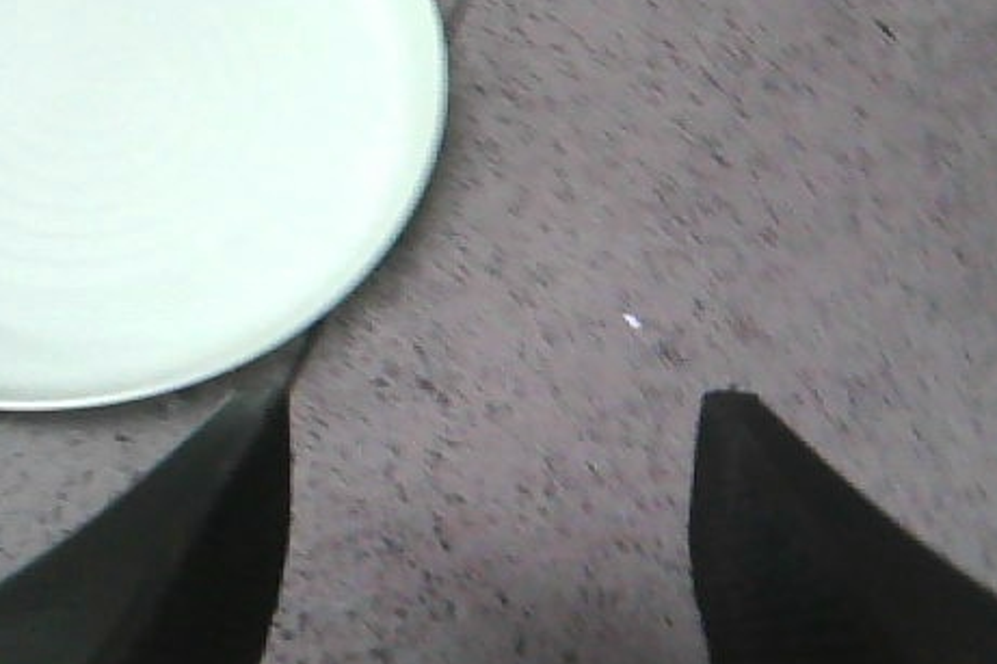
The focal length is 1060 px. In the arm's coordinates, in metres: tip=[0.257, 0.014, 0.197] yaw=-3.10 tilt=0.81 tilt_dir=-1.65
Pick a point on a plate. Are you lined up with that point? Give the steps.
Plate: at (94, 83)
Spot straight below the gripper: (407, 571)
Error right in the image ≈ -0.085 m
Error up in the image ≈ 0.118 m
Image right, in the arm's axes = (cos(yaw), sin(yaw)) = (cos(-3.10), sin(-3.10)) = (-0.999, -0.042)
Image up, in the arm's axes = (-sin(yaw), cos(yaw)) = (0.042, -0.999)
Move = error right · image right + error up · image up = -0.085 · (-0.999, -0.042) + 0.118 · (0.042, -0.999) = (0.090, -0.114) m
Goal = tip + move = (0.257, 0.014) + (0.090, -0.114) = (0.347, -0.100) m
Length of the move = √(0.090² + (-0.114)²) = 0.145 m
Lined up (within 0.02 m)? 0.145 ≥ 0.02, so no
